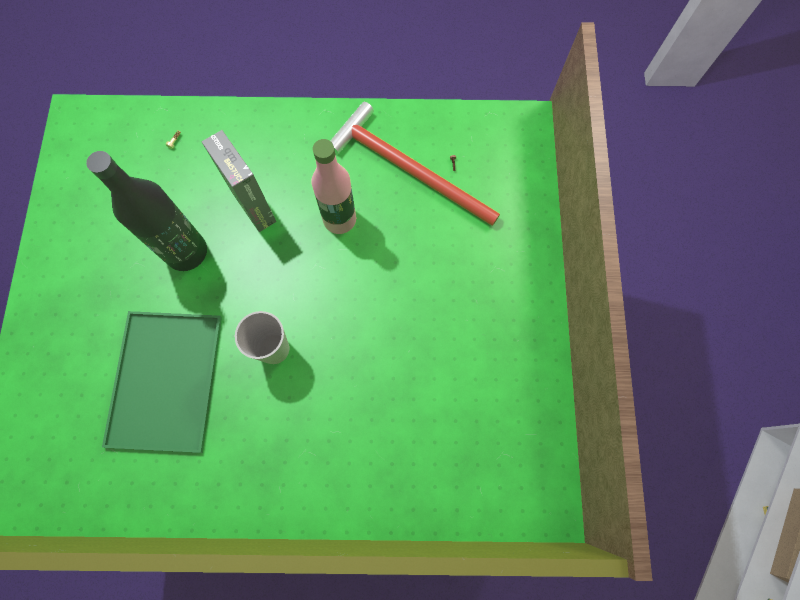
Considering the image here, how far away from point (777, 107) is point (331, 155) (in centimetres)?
209.7

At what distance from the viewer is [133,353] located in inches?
36.83

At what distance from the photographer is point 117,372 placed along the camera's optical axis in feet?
3.015

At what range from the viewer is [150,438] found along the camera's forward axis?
0.897 metres

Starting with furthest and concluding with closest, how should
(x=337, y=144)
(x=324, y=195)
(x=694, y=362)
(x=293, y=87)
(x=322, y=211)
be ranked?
(x=293, y=87), (x=694, y=362), (x=337, y=144), (x=322, y=211), (x=324, y=195)

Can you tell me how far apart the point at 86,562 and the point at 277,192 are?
0.634 meters

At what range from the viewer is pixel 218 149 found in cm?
85.5

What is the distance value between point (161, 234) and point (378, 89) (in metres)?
1.509

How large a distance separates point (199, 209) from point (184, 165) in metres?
0.096

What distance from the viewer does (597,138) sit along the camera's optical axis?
846 millimetres

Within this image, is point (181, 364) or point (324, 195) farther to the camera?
point (181, 364)

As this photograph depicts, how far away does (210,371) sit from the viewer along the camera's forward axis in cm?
92.0

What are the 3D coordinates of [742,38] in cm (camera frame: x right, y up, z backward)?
(134.6, 102.7, -222.4)

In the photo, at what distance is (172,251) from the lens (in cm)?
89.8

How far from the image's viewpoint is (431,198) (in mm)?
1022

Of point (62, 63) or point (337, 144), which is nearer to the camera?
point (337, 144)

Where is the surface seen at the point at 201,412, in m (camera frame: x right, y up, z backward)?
(-0.319, -0.181, -0.909)
